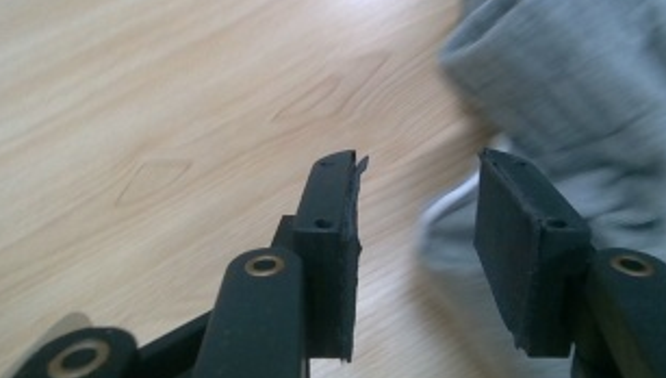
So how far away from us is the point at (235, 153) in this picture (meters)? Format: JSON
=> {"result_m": 0.196}
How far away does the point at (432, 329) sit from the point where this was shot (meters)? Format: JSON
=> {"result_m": 0.155}
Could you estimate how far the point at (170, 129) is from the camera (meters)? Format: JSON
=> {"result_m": 0.205}
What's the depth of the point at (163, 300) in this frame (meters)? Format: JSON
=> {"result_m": 0.170}
